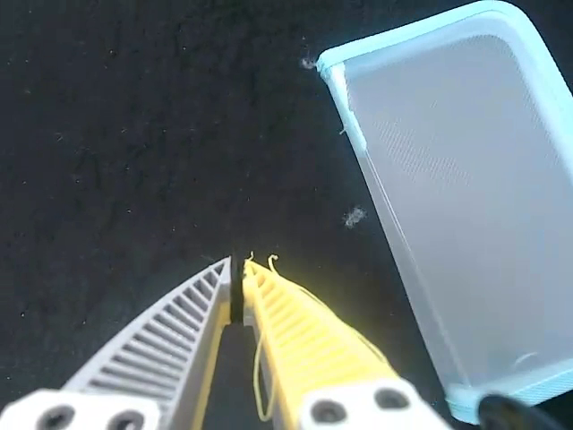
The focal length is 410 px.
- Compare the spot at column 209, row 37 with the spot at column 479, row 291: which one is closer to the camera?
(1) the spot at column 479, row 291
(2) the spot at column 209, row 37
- (1)
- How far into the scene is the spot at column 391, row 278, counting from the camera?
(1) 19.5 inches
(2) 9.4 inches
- (2)
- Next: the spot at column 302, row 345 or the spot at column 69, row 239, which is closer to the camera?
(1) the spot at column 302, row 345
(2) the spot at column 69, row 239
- (1)
